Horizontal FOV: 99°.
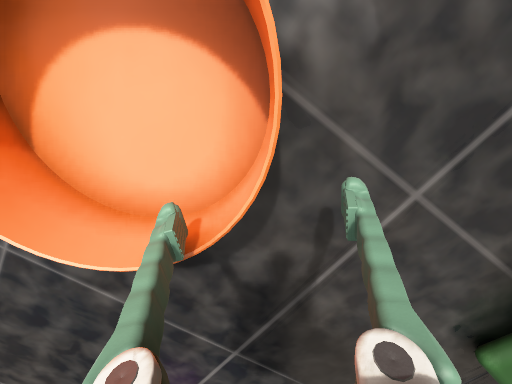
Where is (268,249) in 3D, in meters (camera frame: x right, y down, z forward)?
(0.016, 0.072, 0.273)

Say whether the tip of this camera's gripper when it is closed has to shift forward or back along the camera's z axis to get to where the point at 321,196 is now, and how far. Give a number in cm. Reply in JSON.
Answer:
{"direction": "forward", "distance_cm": 6.5}

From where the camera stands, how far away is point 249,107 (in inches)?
7.96

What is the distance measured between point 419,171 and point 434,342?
0.21m

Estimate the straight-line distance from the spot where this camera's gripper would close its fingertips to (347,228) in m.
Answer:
0.07

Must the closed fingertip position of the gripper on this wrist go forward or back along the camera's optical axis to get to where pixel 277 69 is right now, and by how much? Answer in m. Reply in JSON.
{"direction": "back", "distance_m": 0.059}

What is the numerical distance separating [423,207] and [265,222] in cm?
17.7

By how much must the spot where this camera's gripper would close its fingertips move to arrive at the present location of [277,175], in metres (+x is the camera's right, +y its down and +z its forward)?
(0.019, -0.030, 0.056)

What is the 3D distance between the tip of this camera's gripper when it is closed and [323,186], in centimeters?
9.4

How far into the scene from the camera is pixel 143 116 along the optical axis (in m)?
0.21

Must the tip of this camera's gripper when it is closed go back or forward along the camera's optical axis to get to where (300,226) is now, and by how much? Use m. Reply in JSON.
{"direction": "forward", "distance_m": 0.082}

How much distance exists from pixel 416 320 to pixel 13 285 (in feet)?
1.55

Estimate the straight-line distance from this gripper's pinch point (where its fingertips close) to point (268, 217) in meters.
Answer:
0.08

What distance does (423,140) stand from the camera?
21.4cm

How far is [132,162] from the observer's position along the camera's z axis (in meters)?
0.23

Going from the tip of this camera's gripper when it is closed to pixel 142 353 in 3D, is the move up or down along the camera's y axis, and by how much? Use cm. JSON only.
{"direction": "down", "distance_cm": 3.9}

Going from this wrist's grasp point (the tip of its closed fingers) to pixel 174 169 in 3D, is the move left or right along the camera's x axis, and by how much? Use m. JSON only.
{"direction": "left", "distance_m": 0.089}

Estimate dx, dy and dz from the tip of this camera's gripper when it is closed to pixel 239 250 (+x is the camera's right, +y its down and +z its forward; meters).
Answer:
(-0.024, 0.061, 0.098)

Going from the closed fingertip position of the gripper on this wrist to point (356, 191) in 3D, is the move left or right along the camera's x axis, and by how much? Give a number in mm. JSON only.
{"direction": "right", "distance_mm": 65}

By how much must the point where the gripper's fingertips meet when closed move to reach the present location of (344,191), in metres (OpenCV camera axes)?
(0.059, -0.013, -0.022)
